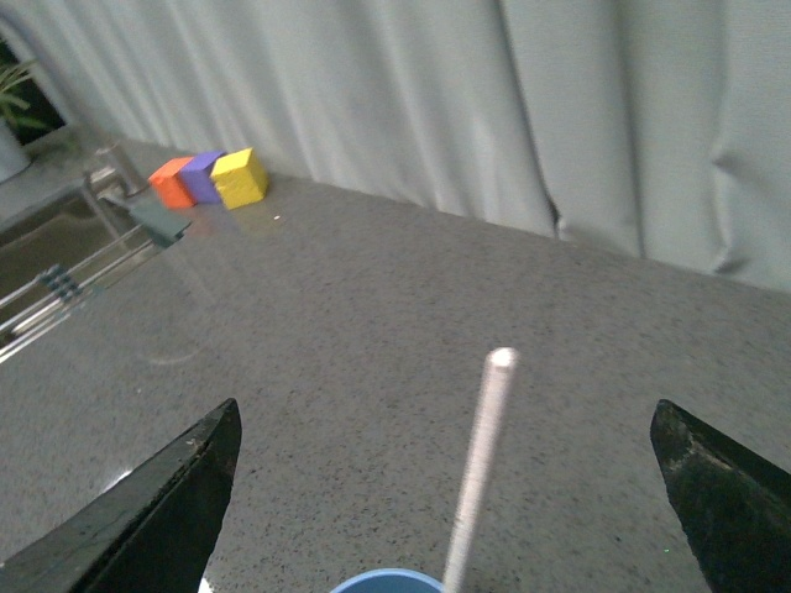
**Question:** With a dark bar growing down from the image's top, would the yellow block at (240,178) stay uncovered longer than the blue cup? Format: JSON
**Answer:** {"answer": "no"}

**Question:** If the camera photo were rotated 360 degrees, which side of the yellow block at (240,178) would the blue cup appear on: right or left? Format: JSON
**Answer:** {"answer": "right"}

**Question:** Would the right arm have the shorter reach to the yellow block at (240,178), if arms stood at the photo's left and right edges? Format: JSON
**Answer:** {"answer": "no"}

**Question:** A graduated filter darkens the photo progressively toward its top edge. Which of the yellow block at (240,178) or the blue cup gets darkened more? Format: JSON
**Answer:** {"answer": "the yellow block"}

